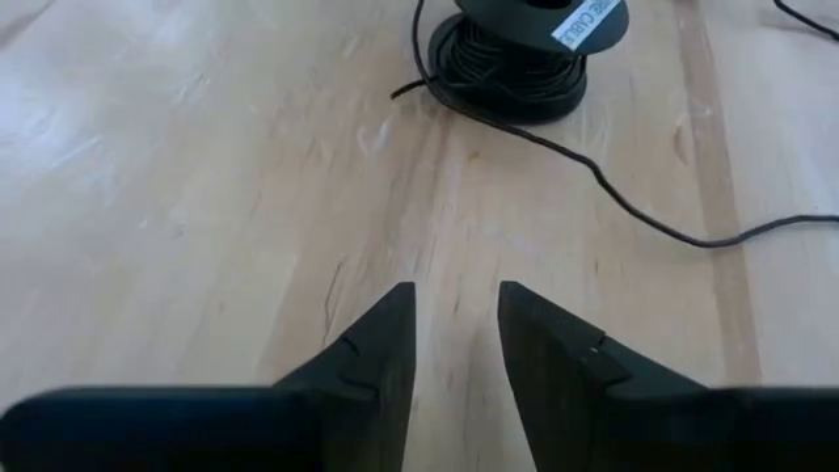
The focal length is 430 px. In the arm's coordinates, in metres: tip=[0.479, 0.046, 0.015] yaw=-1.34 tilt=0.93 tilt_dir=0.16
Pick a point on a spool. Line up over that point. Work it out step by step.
Spool: pixel (526, 47)
Spot straight below the gripper: (449, 327)
Error right in the picture: about 0.023 m
Error up in the picture: about 0.080 m
Picture right, in the arm's axes = (cos(yaw), sin(yaw)) = (cos(-1.34), sin(-1.34)) = (0.229, -0.973)
Picture up, in the arm's axes = (-sin(yaw), cos(yaw)) = (0.973, 0.229)
Move = error right * picture right + error up * picture up = 0.023 * (0.229, -0.973) + 0.080 * (0.973, 0.229) = (0.083, -0.004) m
New position = tip + move = (0.479, 0.046) + (0.083, -0.004) = (0.562, 0.042) m
Length of the move = sqrt(0.083^2 + (-0.004)^2) = 0.083 m
Already lined up (within 0.02 m)? 0.083 >= 0.02, so no
